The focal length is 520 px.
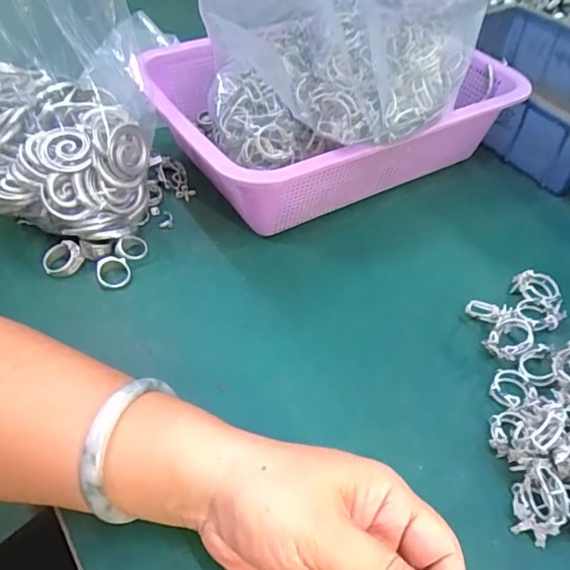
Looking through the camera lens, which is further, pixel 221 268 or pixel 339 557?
pixel 221 268

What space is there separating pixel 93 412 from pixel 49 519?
8.88 inches

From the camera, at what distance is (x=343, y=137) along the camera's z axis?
35.3 cm

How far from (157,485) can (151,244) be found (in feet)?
0.759

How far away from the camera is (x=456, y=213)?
17.86 inches

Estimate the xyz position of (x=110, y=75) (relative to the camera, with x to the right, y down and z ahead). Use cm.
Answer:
(-13.2, -15.9, 40.1)

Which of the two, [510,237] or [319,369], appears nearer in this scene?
[319,369]

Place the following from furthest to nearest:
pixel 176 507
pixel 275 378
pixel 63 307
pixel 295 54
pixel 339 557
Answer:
pixel 295 54 > pixel 63 307 > pixel 275 378 > pixel 176 507 > pixel 339 557

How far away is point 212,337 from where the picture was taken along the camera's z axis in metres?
0.353

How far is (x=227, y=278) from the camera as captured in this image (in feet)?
1.287

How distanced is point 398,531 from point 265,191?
0.221m

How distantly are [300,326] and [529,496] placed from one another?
0.567ft

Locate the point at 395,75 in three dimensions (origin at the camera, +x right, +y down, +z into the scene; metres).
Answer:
(0.080, -0.152, 0.377)

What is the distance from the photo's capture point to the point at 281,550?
19.2cm

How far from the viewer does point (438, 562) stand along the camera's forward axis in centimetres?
20.7

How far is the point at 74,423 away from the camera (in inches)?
9.37

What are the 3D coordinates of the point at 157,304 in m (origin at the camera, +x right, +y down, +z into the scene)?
(-0.091, 0.014, 0.373)

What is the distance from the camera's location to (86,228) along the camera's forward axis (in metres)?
0.384

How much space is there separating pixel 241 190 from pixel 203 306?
8.7cm

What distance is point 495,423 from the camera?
30.3 cm

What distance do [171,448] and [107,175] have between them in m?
0.227

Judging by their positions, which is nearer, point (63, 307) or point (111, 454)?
point (111, 454)

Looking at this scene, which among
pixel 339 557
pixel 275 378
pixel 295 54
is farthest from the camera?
pixel 295 54
